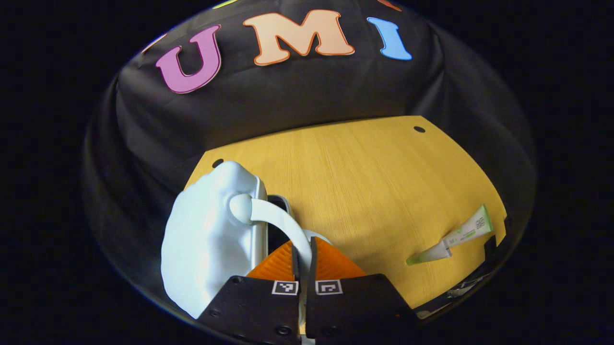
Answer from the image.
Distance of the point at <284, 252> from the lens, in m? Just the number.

0.100

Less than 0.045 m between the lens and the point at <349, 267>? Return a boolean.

false

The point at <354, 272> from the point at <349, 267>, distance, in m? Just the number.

0.006

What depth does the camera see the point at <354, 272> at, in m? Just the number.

0.075

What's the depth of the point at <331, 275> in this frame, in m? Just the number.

0.074

